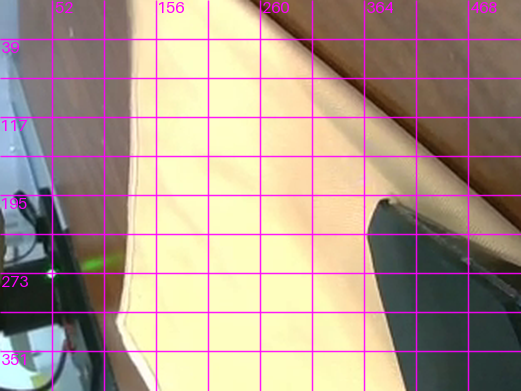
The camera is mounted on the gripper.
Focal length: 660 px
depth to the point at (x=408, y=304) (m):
0.132
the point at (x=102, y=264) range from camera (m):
0.472
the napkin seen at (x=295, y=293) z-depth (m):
0.207
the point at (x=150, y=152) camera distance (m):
0.310
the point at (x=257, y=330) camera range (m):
0.238
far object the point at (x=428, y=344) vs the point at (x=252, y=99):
point at (x=252, y=99)
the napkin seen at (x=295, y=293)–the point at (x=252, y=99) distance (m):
0.062
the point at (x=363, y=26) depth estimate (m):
0.152
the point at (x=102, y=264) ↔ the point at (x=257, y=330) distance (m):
0.260
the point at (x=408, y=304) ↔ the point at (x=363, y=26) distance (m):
0.064
